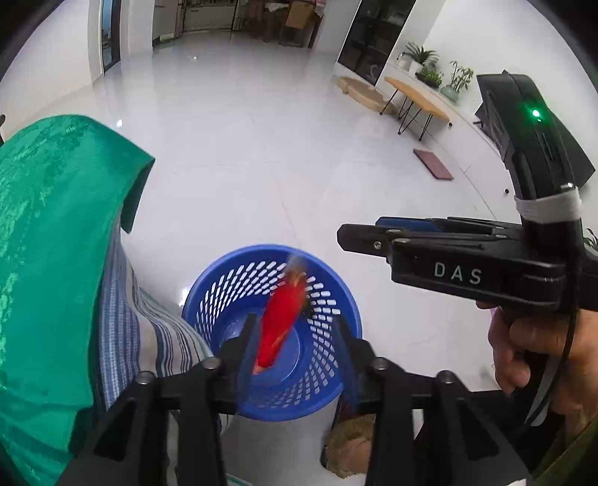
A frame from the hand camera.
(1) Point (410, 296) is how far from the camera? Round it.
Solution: 0.63 meters.
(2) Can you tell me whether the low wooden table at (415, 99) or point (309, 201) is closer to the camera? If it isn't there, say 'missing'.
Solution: Point (309, 201).
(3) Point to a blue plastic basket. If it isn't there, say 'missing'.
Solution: (333, 389)
